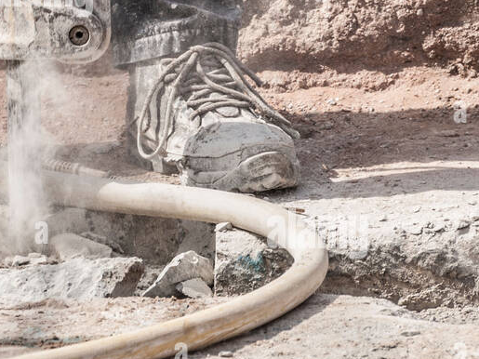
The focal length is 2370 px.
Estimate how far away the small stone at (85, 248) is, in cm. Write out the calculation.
Edges: (52, 251), (111, 247)
Real size ≈ 9.4 cm
Apparent size = √((111 - 52)² + (251 - 247)²) = 59 px
Distance = focal length · real size / apparent size = 2370 · 9.4 / 59 = 377.6 cm
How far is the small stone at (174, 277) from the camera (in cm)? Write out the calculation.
Edges: (142, 295), (211, 294)
Real size ≈ 10.4 cm
Apparent size = √((211 - 142)² + (295 - 294)²) = 69 px
Distance = focal length · real size / apparent size = 2370 · 10.4 / 69 = 357.2 cm
